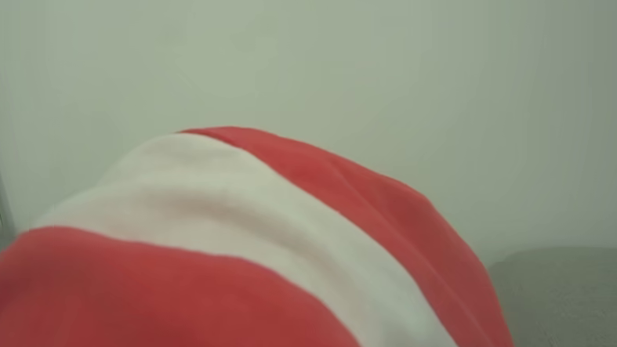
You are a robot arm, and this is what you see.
depth from camera for the surface at <27, 173>
Use cm. Answer: 70.5 cm or so.
Is the surface at <85, 56> more distant from the camera than 42 cm? Answer: Yes
Estimate how far from the lens the surface at <551, 206> is. Use cm. Answer: I'd estimate 55.3 cm.
how far away is the surface at <27, 173> from the surface at <542, 186>
Use cm. Answer: Around 89.7 cm, point to point.
The surface at <517, 218> — depth? Use cm. Answer: About 56.9 cm.
